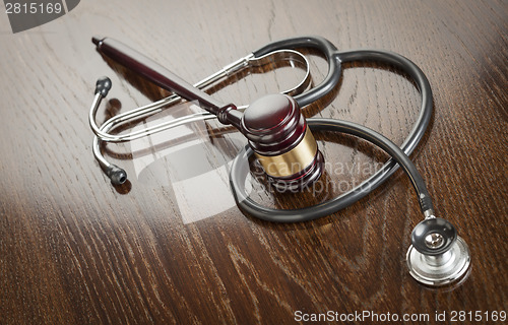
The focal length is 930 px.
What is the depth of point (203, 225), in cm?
74.7
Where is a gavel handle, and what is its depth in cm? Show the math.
Position in the image: (165, 78)
Opposite edges: (92, 38), (239, 120)
Apparent size = √((239 − 92)² + (120 − 38)²) = 168 px
Real size ≈ 15.5 cm
Depth = focal length × real size / apparent size = 930 × 15.5 / 168 = 85.8 cm
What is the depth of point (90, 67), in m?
0.961
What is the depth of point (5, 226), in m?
0.821
